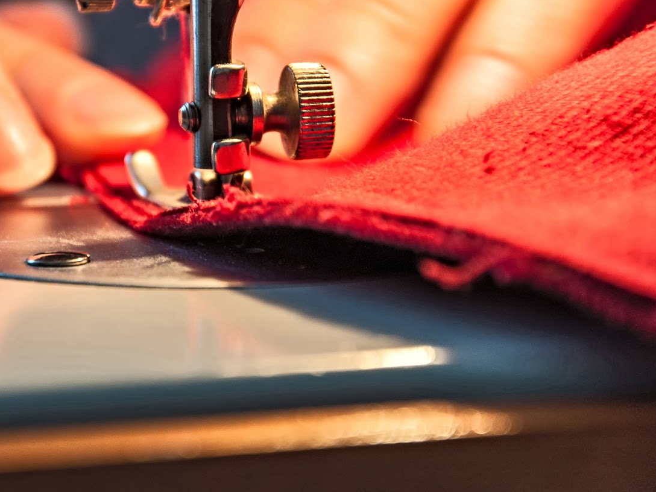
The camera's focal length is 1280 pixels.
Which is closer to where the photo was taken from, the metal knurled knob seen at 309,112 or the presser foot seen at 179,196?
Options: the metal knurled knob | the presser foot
the metal knurled knob

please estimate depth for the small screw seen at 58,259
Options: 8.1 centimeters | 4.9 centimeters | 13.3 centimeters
13.3 centimeters

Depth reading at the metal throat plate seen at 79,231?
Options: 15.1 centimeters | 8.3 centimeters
15.1 centimeters

